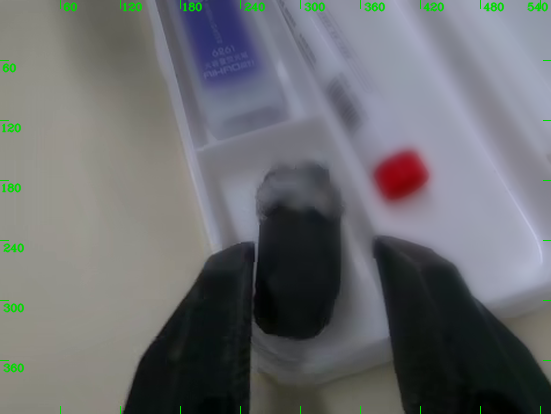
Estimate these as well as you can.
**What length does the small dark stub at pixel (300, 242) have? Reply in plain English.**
That's around 40 mm.

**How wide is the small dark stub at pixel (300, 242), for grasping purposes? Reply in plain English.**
Looks like 19 mm.

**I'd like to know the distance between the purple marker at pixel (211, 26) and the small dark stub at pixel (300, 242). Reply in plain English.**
I get 83 mm.

